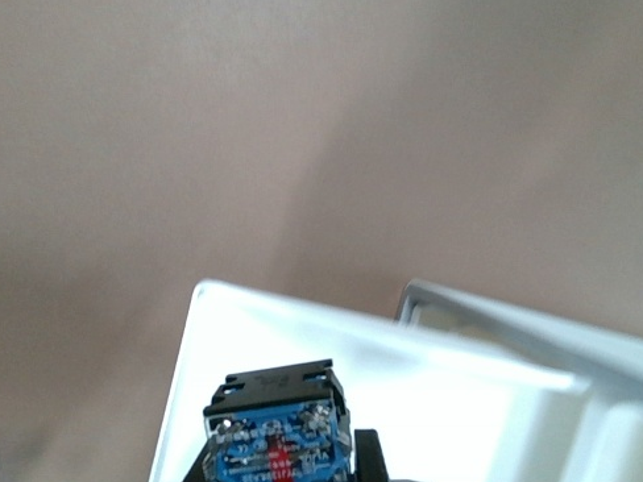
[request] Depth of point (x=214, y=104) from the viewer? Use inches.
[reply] ~14.6 in
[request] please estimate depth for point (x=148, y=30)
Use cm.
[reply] ~35.8 cm
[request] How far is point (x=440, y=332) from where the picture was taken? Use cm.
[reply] ~34.8 cm
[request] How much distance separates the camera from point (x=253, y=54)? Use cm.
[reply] ~37.2 cm
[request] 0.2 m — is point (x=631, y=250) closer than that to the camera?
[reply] No
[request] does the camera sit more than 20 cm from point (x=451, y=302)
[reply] Yes
